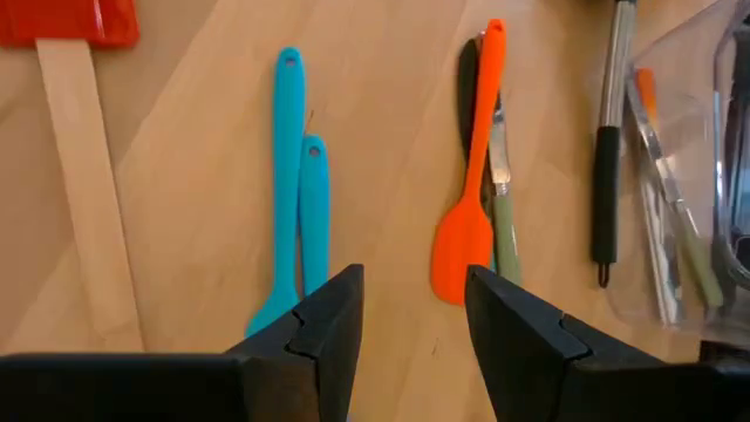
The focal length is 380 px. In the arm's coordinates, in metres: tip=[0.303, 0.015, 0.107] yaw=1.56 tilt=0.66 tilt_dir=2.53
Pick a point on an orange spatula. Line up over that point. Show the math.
Orange spatula: at (470, 176)
Going straight down, the gripper lands at: (315, 283)
Offset right in the image ≈ 0.101 m
Offset up in the image ≈ 0.071 m
Image right, in the arm's axes = (cos(yaw), sin(yaw)) = (cos(1.56), sin(1.56)) = (0.011, 1.000)
Image up, in the arm's axes = (-sin(yaw), cos(yaw)) = (-1.000, 0.011)
Move = offset right × image right + offset up × image up = 0.101 × (0.011, 1.000) + 0.071 × (-1.000, 0.011) = (-0.070, 0.102) m
Target = tip + move = (0.303, 0.015) + (-0.070, 0.102) = (0.233, 0.117) m
Length of the move = √((-0.070)² + 0.102²) = 0.124 m
Already lined up (within 0.02 m)? 0.124 ≥ 0.02, so no
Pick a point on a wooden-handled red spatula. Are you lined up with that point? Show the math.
Wooden-handled red spatula: at (70, 140)
Going straight down, the gripper lands at: (315, 283)
Offset right in the image ≈ -0.120 m
Offset up in the image ≈ 0.066 m
Image right, in the arm's axes = (cos(yaw), sin(yaw)) = (cos(1.56), sin(1.56)) = (0.011, 1.000)
Image up, in the arm's axes = (-sin(yaw), cos(yaw)) = (-1.000, 0.011)
Move = offset right × image right + offset up × image up = -0.120 × (0.011, 1.000) + 0.066 × (-1.000, 0.011) = (-0.067, -0.119) m
Target = tip + move = (0.303, 0.015) + (-0.067, -0.119) = (0.236, -0.104) m
Length of the move = √((-0.067)² + (-0.119)²) = 0.137 m
Lined up (within 0.02 m)? 0.137 ≥ 0.02, so no
